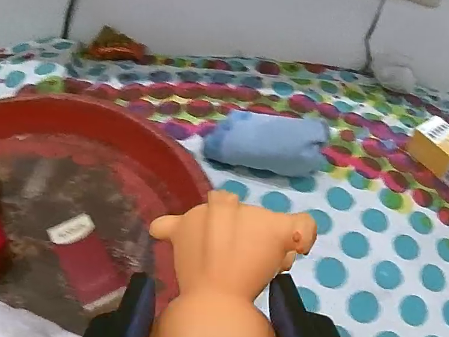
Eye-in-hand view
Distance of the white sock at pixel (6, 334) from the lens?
around 14.5 centimeters
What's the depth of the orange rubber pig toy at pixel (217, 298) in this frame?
around 9.8 centimeters
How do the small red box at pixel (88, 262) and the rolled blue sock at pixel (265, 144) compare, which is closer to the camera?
the small red box
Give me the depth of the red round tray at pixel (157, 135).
around 26.9 centimeters
